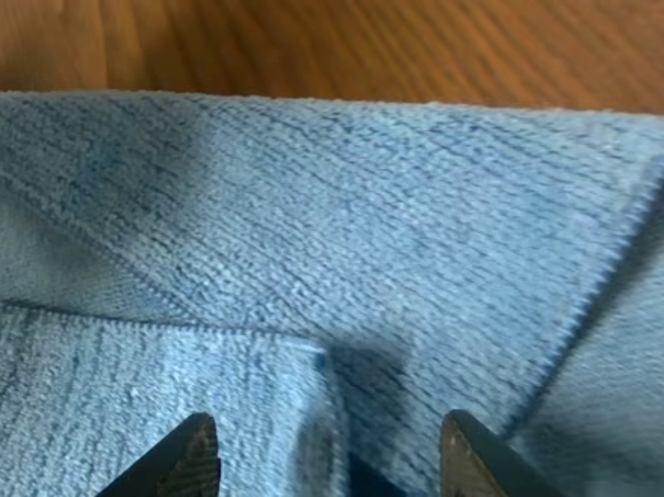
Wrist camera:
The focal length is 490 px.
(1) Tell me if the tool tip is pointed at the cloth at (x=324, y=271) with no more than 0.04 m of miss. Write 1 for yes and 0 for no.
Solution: 1
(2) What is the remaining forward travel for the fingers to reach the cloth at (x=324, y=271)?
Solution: 4.7 cm
